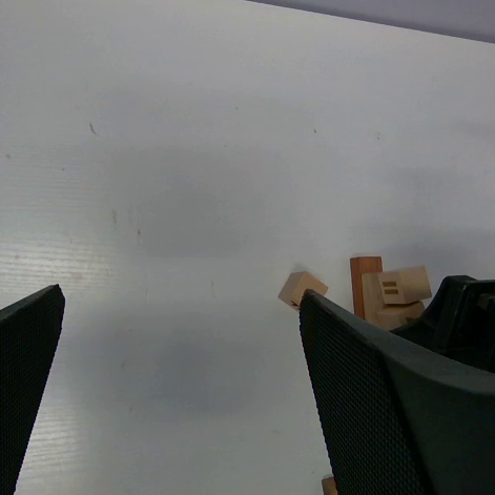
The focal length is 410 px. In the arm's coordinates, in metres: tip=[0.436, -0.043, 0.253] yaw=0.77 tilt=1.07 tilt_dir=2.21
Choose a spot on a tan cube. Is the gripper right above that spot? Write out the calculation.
Tan cube: pixel (403, 285)
Going straight down, the gripper lands at: (128, 308)
Gap right in the picture ≈ 0.239 m
Gap up in the picture ≈ 0.023 m
Picture right, in the arm's axes = (cos(yaw), sin(yaw)) = (cos(0.77), sin(0.77)) = (0.718, 0.696)
Picture up, in the arm's axes = (-sin(yaw), cos(yaw)) = (-0.696, 0.718)
Move = gap right · picture right + gap up · picture up = 0.239 · (0.718, 0.696) + 0.023 · (-0.696, 0.718) = (0.156, 0.183) m
Target = tip + move = (0.436, -0.043) + (0.156, 0.183) = (0.592, 0.140) m
Distance to move = √(0.156² + 0.183²) = 0.240 m
Lined up (within 0.02 m)? 0.240 ≥ 0.02, so no
